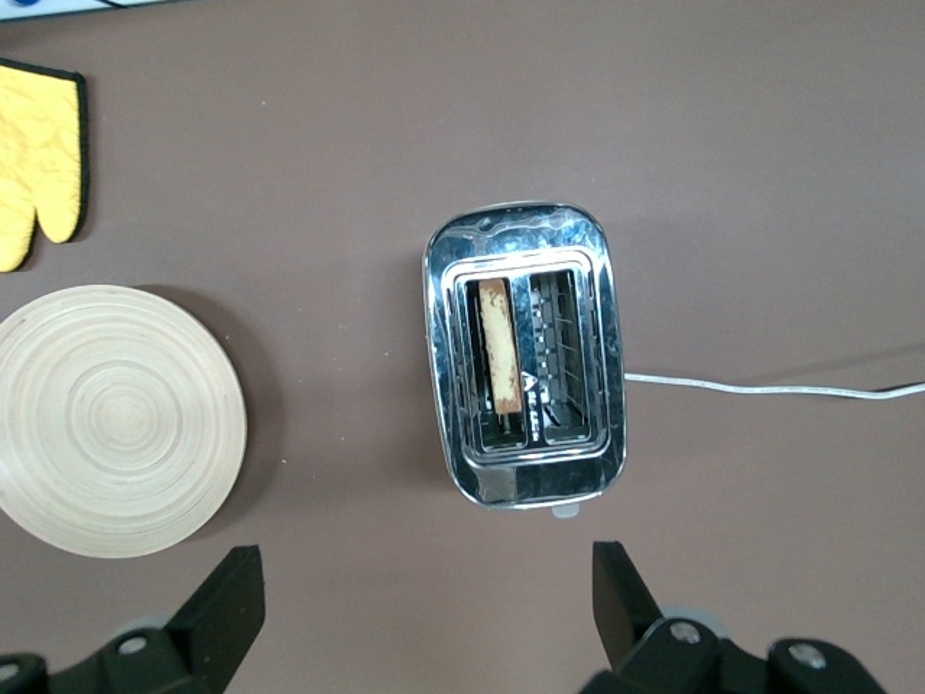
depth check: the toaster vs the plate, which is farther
The plate

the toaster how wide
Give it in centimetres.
15.7 centimetres

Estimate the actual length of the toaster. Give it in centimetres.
24.6 centimetres

